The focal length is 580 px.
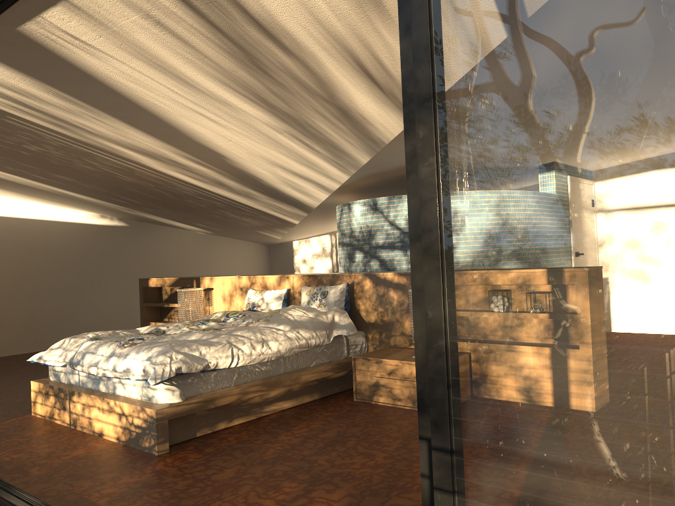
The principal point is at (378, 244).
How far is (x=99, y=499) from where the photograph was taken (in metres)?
2.84

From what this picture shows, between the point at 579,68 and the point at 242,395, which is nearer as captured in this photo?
the point at 579,68

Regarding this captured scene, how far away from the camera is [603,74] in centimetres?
107

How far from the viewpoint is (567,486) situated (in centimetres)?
112

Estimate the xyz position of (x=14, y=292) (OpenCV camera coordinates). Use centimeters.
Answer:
(-499, 67, 800)

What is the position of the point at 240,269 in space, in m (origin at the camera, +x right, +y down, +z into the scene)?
(-2.60, 0.47, 11.02)

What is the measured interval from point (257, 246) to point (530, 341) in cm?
1055

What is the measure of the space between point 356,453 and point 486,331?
7.74 feet

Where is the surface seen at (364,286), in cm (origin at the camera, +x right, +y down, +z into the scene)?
(-12, 38, 518)

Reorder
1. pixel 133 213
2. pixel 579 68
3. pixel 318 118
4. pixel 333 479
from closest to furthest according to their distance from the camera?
1. pixel 579 68
2. pixel 333 479
3. pixel 318 118
4. pixel 133 213

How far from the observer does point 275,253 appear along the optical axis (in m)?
11.5

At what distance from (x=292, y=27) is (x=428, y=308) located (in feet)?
7.35

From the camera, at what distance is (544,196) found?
1.14 metres

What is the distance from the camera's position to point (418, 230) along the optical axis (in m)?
1.39

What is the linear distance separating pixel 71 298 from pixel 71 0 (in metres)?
6.74

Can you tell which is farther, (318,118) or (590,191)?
(318,118)

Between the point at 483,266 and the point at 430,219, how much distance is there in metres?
0.16

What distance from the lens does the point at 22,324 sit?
8049mm

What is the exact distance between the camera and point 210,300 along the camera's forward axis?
6.60 metres

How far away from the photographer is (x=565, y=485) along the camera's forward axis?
112 cm

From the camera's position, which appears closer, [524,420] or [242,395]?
[524,420]

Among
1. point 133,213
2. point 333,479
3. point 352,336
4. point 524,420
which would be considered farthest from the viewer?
point 133,213

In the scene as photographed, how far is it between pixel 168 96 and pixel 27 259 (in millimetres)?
5462
